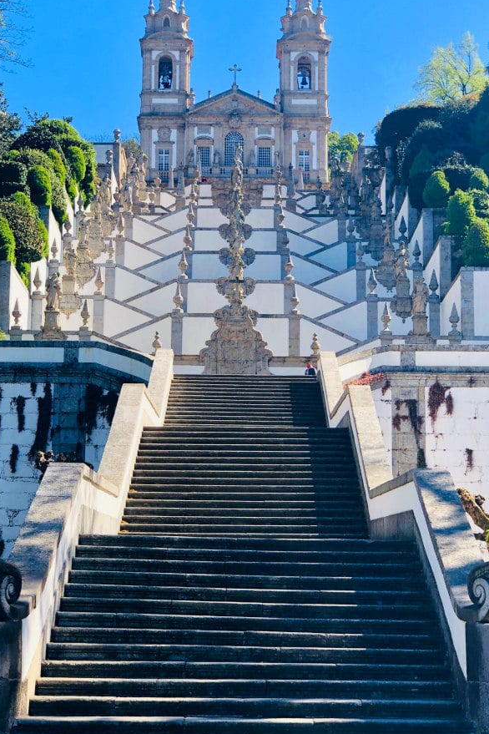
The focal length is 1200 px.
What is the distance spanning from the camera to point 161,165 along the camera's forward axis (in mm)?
75167

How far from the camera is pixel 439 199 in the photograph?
42067mm

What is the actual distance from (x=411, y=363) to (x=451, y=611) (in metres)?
9.67

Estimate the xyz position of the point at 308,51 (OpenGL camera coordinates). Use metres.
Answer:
(4.06, 20.05, -76.82)

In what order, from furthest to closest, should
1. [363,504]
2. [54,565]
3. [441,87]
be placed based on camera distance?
[441,87] → [363,504] → [54,565]

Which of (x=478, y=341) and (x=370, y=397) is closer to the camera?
(x=370, y=397)

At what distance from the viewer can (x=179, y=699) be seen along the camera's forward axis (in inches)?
349

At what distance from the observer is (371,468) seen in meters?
13.6

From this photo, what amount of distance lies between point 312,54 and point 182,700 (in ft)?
235

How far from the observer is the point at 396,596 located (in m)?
10.6

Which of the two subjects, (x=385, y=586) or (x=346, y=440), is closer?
(x=385, y=586)

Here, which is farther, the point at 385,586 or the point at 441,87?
the point at 441,87

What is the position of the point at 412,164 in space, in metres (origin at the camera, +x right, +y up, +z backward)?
(6.62, 7.98, -47.43)

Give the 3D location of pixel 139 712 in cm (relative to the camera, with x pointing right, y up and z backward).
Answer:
(-78, -256, -883)

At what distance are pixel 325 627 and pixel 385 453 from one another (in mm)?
4191

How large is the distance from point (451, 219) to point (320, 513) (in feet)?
84.6

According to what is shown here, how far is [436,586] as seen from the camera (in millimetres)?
10348

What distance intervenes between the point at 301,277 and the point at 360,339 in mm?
6658

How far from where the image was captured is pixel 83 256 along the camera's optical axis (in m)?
39.6

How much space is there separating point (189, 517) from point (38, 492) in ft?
7.81

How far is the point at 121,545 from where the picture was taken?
454 inches

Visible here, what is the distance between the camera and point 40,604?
30.5 feet

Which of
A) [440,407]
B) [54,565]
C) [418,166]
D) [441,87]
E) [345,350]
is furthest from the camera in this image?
[441,87]
